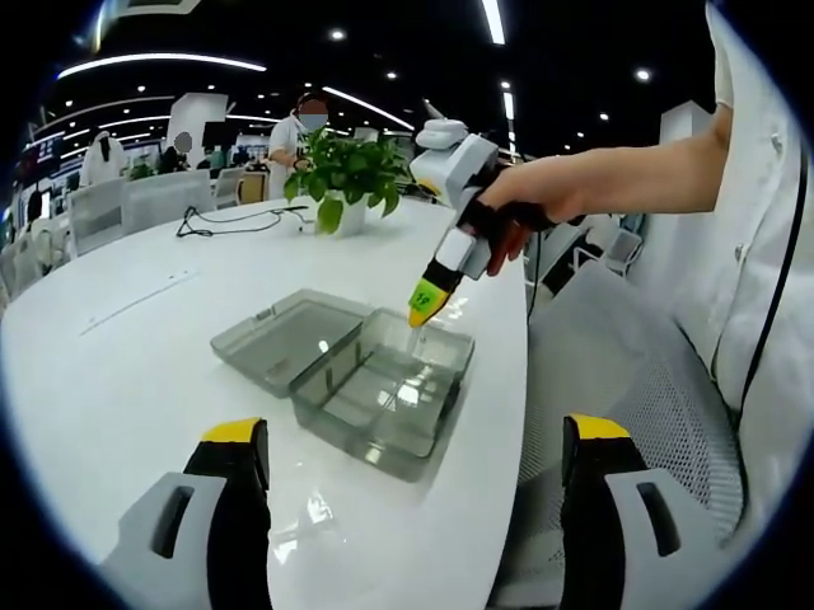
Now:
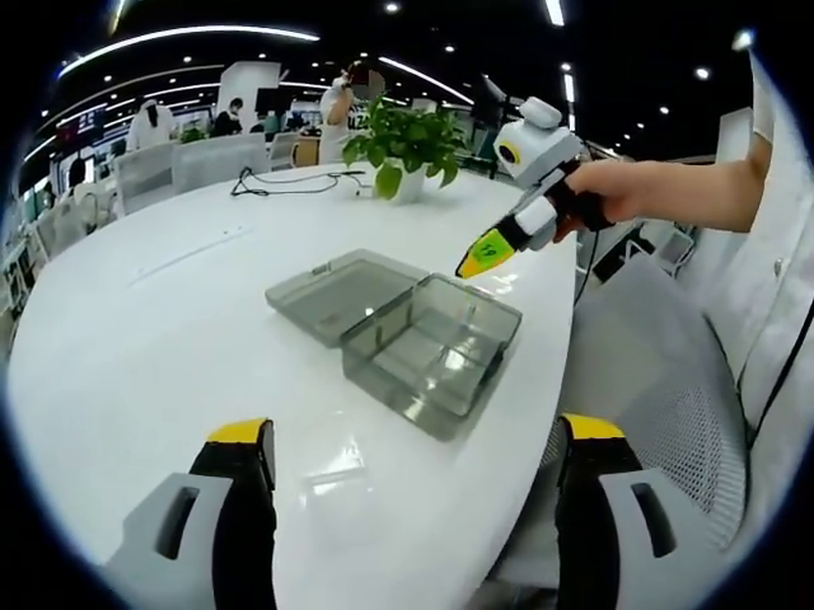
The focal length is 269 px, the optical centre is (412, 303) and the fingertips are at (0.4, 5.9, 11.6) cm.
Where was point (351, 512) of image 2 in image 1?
[328, 565]
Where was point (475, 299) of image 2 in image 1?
[424, 329]
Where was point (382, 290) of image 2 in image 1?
[329, 330]
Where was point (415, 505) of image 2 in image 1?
[392, 550]
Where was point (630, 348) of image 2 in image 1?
[591, 357]
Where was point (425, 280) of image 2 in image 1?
[371, 315]
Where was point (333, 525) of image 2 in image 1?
[314, 579]
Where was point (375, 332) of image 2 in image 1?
[325, 376]
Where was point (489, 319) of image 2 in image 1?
[440, 349]
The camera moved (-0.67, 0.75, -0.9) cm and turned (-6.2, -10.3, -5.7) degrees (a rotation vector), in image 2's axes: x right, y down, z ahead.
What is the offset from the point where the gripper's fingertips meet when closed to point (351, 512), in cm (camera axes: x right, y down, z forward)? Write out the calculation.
Match in image 1: (328, 565)
Lens distortion: too large to triangulate
Depth ≈ 13.6 cm
Right of the camera ≈ -4.1 cm
Down from the camera ≈ 14.0 cm
Offset = (right, down, depth) - fingertips = (-4.1, 14.0, 13.6) - (0.4, 5.9, 11.6) = (-4.5, 8.1, 2.0) cm
Between the fingers? no
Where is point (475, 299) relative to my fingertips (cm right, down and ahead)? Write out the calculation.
Match in image 1: (424, 329)
Lens distortion: small
Corrected for the turn = (424, 329) rotated by (6.2, 10.3, 5.7) degrees = (472, 304)
Disparity in y = 304 - 299 = 5 px, too small to triangulate
Depth ≈ 30.1 cm
Right of the camera ≈ 7.2 cm
Down from the camera ≈ -0.5 cm
Offset = (right, down, depth) - fingertips = (7.2, -0.5, 30.1) - (0.4, 5.9, 11.6) = (6.8, -6.4, 18.5) cm
Between the fingers? no
